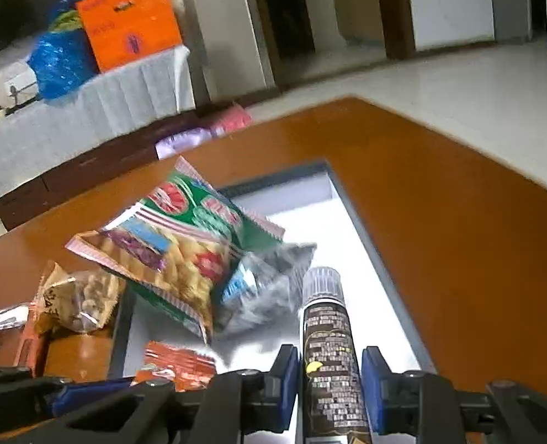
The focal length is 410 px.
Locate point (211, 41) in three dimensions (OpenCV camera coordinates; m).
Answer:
(-0.387, -1.074, 2.272)

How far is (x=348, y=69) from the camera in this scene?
2.842 meters

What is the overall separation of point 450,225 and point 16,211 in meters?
2.250

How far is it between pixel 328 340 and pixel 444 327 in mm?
157

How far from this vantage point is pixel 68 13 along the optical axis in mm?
1732

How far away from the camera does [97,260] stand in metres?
0.263

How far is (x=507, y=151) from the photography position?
1420 mm

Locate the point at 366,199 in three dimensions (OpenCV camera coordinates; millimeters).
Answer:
(93, -23, 405)

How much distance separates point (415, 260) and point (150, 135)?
190.7cm

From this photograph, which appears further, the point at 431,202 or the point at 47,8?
the point at 47,8

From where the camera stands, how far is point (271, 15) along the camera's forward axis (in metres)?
3.574

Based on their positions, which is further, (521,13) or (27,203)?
(521,13)

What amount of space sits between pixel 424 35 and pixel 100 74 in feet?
7.425

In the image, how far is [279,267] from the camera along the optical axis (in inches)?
10.90

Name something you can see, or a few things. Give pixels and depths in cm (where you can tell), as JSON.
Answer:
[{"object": "flat grey tray", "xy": [343, 234], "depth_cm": 34.0}, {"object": "orange bag", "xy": [129, 19], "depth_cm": 170.6}, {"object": "white-covered stand", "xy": [96, 110], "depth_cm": 184.9}, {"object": "long brown snack tube", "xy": [331, 347], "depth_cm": 12.8}, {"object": "pale tiled floor", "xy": [455, 88], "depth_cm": 212.6}, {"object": "black TV", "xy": [8, 0]}]

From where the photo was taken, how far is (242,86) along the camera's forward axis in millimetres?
2455

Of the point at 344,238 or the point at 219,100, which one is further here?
the point at 219,100

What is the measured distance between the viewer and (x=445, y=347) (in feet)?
0.787
